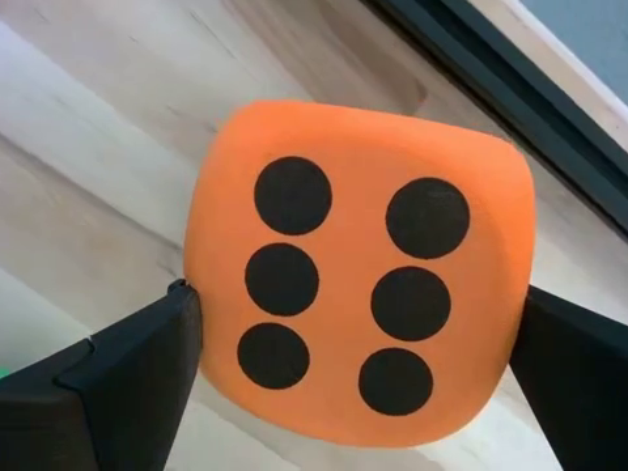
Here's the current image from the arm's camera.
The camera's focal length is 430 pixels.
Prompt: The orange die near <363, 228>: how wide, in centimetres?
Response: It's about 7.8 centimetres across.

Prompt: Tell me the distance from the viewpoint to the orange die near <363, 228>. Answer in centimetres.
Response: The orange die near <363, 228> sits about 9.4 centimetres away.

